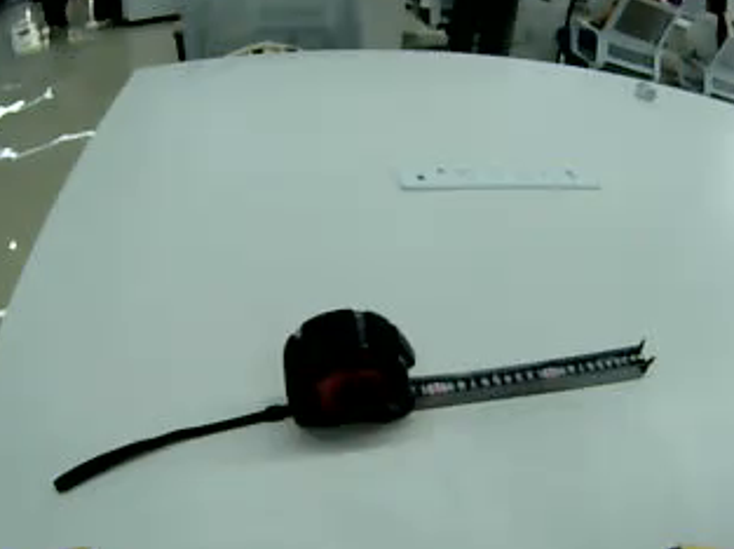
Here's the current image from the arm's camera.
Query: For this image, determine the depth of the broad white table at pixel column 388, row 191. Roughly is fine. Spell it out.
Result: fifty-eight centimetres
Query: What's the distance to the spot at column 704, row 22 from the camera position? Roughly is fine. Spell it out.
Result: two hundred sixty-five centimetres
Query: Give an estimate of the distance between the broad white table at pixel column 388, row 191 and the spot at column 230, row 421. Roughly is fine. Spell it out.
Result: thirty-four centimetres
